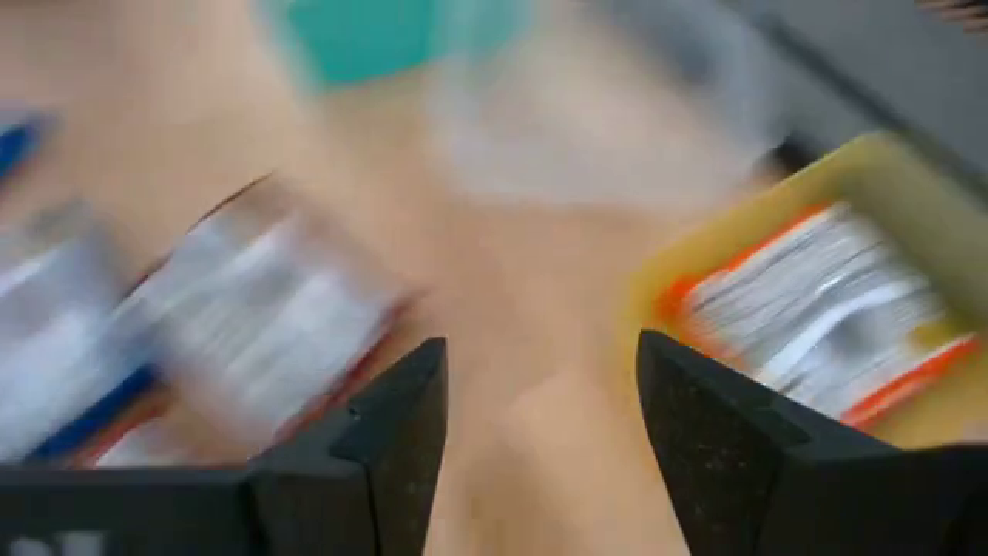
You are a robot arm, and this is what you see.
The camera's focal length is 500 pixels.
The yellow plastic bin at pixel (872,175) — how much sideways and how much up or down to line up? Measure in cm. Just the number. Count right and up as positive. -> 19.5, 1.4
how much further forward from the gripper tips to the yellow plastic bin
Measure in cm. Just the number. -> 17.7
